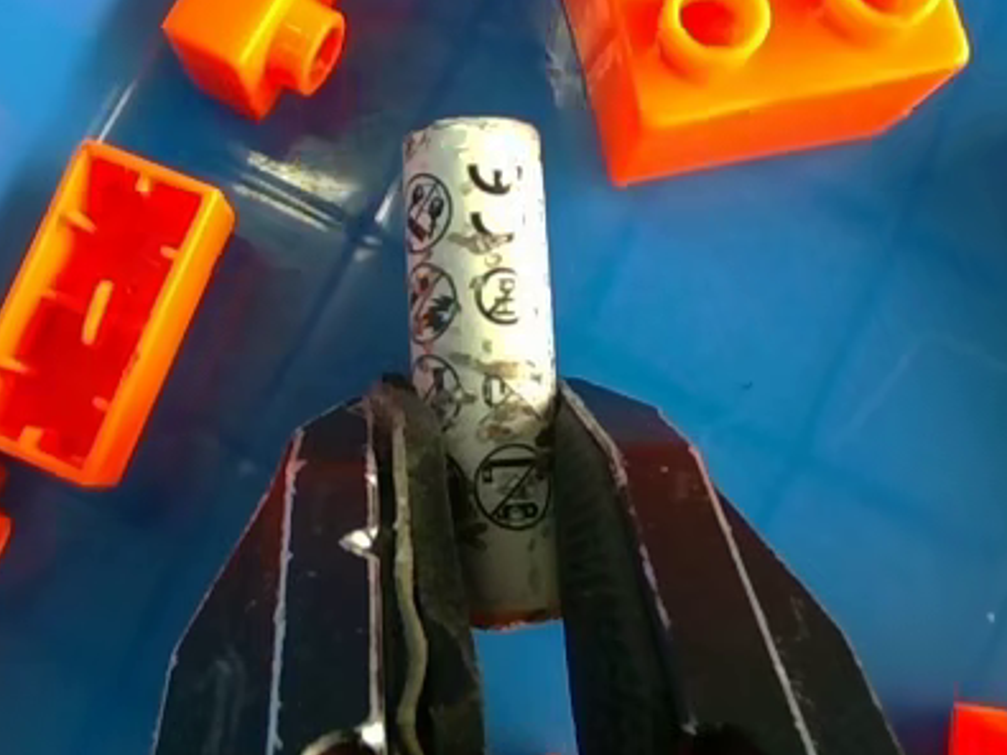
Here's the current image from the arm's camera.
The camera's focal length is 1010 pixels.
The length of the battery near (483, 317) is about 5cm.
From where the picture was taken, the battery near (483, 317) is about 9cm away.
